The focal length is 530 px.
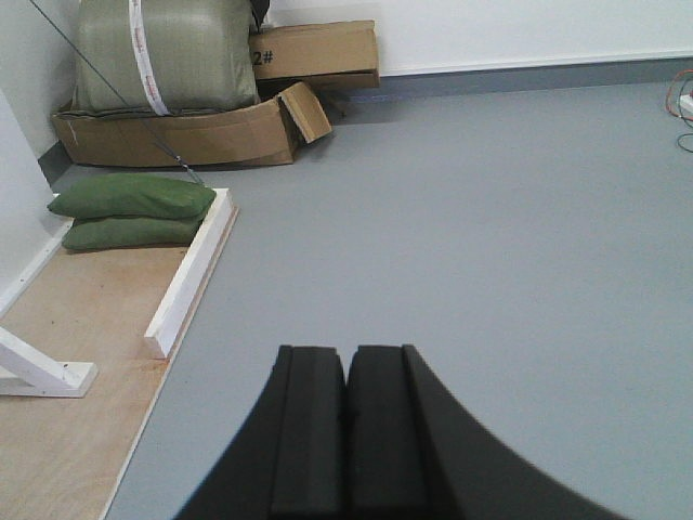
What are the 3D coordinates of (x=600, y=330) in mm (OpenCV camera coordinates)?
(601, 207, 1279)

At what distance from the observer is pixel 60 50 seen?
7.250ft

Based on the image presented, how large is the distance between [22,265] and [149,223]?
0.40 meters

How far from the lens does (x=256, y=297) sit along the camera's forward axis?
1494 millimetres

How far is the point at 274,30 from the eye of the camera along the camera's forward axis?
2194 millimetres

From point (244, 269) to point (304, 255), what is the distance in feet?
0.60

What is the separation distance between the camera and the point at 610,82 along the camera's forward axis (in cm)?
233.8

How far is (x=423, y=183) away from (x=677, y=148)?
2.915 ft

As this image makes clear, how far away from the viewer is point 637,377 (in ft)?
3.82

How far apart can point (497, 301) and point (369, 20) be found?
4.577 ft

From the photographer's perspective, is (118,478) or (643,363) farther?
(643,363)

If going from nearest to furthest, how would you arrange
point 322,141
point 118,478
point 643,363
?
1. point 118,478
2. point 643,363
3. point 322,141

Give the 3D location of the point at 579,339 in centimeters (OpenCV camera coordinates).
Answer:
(54.7, 22.5, 126.5)

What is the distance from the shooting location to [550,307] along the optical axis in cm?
135.5

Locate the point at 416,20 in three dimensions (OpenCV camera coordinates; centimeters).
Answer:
(29.5, -93.3, 225.6)

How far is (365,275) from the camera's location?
151.8 cm

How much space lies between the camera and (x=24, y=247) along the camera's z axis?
164.8cm

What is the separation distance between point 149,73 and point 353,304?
1.10m

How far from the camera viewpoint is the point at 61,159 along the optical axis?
2209 millimetres

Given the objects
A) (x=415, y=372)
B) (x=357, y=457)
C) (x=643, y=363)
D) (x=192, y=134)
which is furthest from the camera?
(x=192, y=134)

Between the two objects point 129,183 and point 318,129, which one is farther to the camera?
point 318,129

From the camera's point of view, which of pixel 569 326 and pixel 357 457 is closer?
pixel 357 457

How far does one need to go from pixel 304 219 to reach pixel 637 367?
103.4 cm
